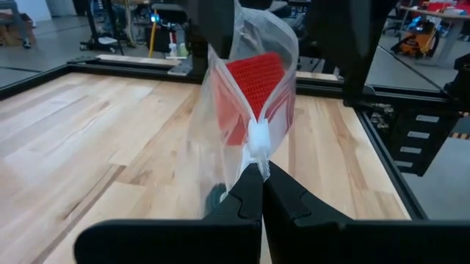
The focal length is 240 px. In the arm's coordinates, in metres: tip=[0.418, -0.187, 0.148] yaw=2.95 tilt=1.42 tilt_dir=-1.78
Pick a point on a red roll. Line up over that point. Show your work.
Red roll: pixel (252, 87)
Spot straight below the gripper: below the image
Error right in the image ≈ -0.003 m
Error up in the image ≈ 0.038 m
Image right, in the arm's axes = (cos(yaw), sin(yaw)) = (cos(2.95), sin(2.95)) = (-0.982, 0.190)
Image up, in the arm's axes = (-sin(yaw), cos(yaw)) = (-0.190, -0.982)
Move = error right × image right + error up × image up = -0.003 × (-0.982, 0.190) + 0.038 × (-0.190, -0.982) = (-0.004, -0.038) m
New position = tip + move = (0.418, -0.187) + (-0.004, -0.038) = (0.414, -0.225) m
Distance to move = √((-0.004)² + (-0.038)²) = 0.038 m
Lined up already (within 0.02 m)? 0.038 ≥ 0.02, so no
